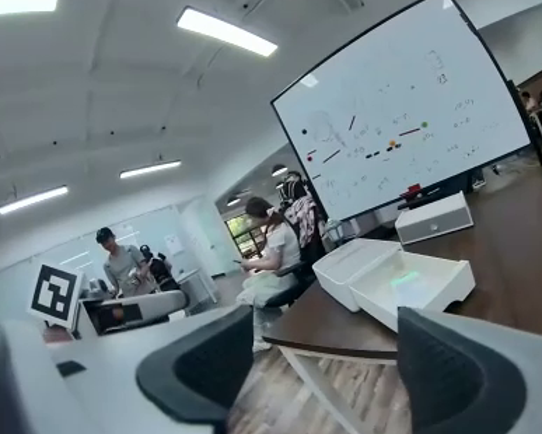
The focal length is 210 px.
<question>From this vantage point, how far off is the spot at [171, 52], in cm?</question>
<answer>Approximately 267.2 cm.</answer>
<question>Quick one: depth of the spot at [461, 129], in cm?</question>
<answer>Approximately 66.2 cm.</answer>
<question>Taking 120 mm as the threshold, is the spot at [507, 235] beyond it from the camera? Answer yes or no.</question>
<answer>Yes.</answer>
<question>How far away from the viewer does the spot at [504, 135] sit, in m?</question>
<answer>Approximately 0.531 m.</answer>
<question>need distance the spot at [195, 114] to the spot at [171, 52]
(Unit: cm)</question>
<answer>Approximately 174.1 cm.</answer>
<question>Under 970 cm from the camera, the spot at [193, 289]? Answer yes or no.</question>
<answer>Yes.</answer>
